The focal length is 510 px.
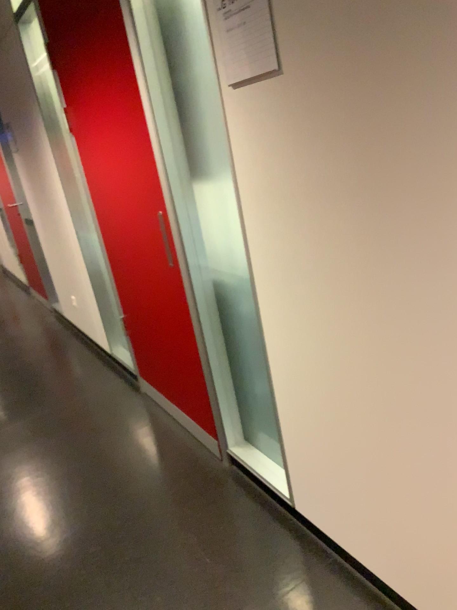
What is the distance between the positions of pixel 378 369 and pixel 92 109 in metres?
1.72

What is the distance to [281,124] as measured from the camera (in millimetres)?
1202

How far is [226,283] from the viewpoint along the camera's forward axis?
1.90 meters

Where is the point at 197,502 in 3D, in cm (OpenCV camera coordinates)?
(-12, 83, 206)

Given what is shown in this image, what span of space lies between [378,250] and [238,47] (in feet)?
1.99

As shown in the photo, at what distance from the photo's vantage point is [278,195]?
4.26 ft

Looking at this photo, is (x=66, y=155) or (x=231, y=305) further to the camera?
(x=66, y=155)

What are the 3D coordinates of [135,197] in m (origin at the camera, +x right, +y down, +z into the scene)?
(-0.38, -0.42, 2.14)

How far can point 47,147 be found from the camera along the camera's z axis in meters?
3.19

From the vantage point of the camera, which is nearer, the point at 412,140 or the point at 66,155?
the point at 412,140

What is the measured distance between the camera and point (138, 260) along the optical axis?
235 cm

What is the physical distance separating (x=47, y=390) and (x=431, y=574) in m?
2.67

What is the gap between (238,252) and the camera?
1739 mm

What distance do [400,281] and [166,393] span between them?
5.95ft

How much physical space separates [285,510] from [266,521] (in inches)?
3.3

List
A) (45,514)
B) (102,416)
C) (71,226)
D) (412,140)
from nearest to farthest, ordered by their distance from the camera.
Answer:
(412,140) → (45,514) → (102,416) → (71,226)

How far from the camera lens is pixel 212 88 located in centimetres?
159

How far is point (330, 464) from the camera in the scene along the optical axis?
1.51m

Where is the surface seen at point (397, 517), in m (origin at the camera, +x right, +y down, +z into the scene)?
(0.44, 0.56, 1.31)

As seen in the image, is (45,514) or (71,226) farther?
(71,226)

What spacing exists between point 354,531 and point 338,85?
4.04ft

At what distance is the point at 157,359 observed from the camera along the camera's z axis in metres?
2.59

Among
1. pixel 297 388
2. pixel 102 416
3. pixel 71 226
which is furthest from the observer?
pixel 71 226
